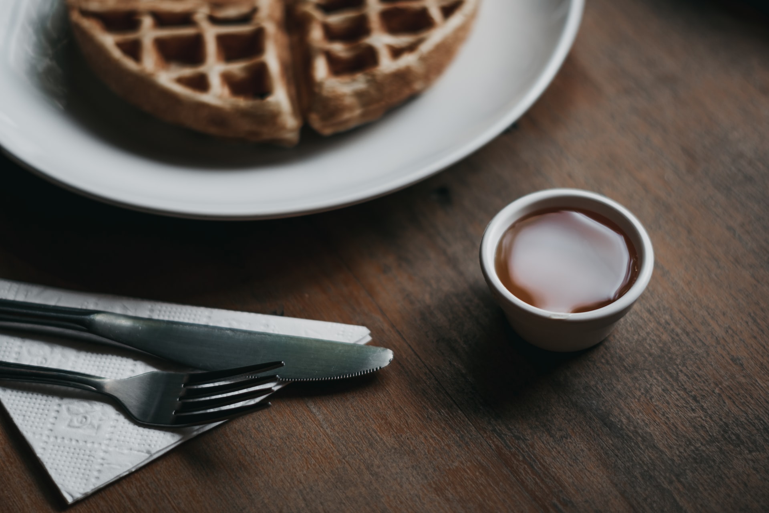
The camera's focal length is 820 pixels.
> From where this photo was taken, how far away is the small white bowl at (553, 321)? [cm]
Looks like 32.5 cm.
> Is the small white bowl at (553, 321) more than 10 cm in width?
No
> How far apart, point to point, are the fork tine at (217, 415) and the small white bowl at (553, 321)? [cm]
The distance is about 14.0 cm.
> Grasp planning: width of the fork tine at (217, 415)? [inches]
About 0.2 in.
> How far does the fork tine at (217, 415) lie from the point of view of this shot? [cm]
Roughly 33.0 cm.
